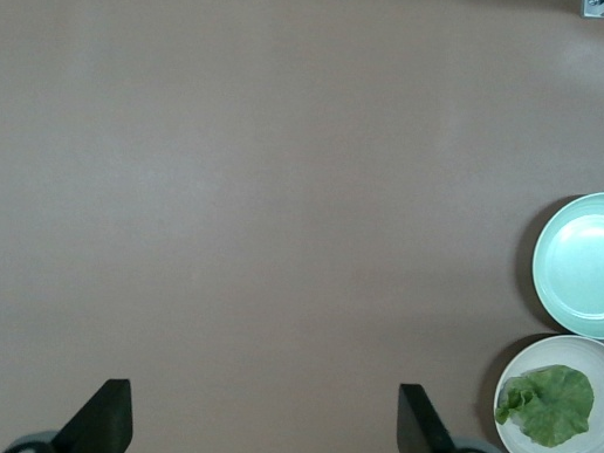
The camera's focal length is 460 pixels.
Question: How far back from the lens is the point at (542, 368)?
Answer: 25 inches

Question: Judging from the image, how far is the point at (542, 368) from the point at (602, 33)?
Answer: 18 inches

Question: what is distance of the point at (376, 296) to the camera
Answer: 25 inches

Question: Need depth of the point at (563, 69) from the camera.
Answer: 25 inches

Question: Is the point at (201, 370) less than 15 inches out from the lens?
Answer: no

Question: Estimate the real-world distance between the point at (382, 444) and the point at (142, 97).
Answer: 23 inches

Question: How far is the point at (142, 97) from where the picture was taken?
Answer: 24 inches

Question: What depth does the camera see the point at (382, 444) at?
Answer: 24 inches

